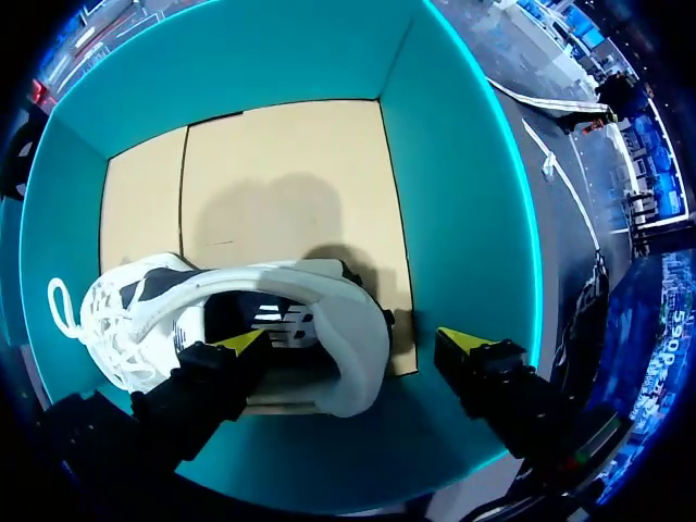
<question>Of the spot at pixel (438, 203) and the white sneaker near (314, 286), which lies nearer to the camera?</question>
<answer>The closer one is the white sneaker near (314, 286).</answer>
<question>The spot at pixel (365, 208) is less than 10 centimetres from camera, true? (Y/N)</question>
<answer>N</answer>
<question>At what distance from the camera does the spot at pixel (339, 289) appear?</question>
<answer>That's 9.6 centimetres.</answer>
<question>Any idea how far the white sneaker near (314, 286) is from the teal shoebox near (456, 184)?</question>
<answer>About 9.7 centimetres apart.</answer>
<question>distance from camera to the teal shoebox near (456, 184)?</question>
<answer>About 12.1 centimetres.</answer>
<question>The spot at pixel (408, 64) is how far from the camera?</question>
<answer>It's about 13.6 centimetres away.</answer>
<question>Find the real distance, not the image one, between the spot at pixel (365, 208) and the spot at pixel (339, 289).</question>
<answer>Roughly 12.3 centimetres in a straight line.</answer>
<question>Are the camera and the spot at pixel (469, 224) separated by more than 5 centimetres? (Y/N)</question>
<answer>Y</answer>
